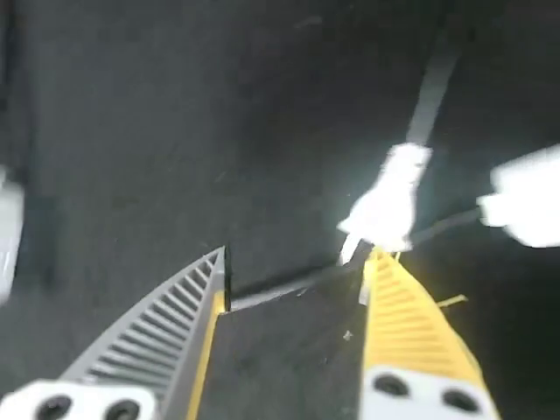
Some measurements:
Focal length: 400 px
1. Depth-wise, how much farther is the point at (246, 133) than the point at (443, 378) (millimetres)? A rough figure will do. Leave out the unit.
87
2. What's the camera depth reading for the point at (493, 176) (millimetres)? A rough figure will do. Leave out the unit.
156
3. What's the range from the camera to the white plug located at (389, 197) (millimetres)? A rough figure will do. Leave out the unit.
161
